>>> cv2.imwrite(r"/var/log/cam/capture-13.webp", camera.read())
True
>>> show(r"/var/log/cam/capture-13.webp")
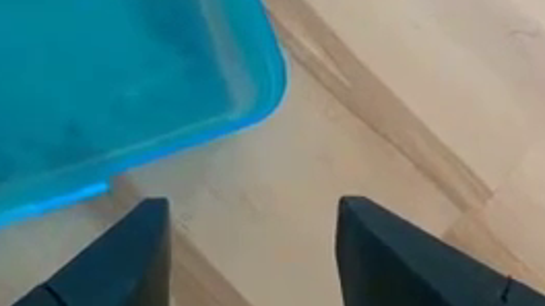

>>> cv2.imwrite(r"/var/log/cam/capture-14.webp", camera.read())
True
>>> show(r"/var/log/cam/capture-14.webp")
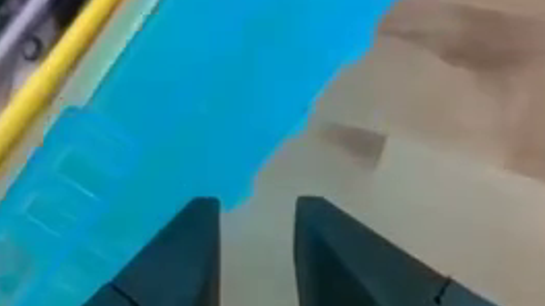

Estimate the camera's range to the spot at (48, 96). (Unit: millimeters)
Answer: 252 millimeters.
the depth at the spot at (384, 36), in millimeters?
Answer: 217 millimeters.
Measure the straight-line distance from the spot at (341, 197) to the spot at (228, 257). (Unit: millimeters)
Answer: 45 millimeters.
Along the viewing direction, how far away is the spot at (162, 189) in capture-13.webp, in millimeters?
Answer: 245 millimeters.
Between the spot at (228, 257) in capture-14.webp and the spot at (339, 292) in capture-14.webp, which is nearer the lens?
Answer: The spot at (339, 292) in capture-14.webp.
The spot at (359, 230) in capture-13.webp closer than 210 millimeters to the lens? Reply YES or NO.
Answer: YES.
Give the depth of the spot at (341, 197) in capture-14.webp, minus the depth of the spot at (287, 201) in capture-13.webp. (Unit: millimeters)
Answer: -42 millimeters.
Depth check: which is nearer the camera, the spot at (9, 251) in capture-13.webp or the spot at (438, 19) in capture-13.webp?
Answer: The spot at (9, 251) in capture-13.webp.
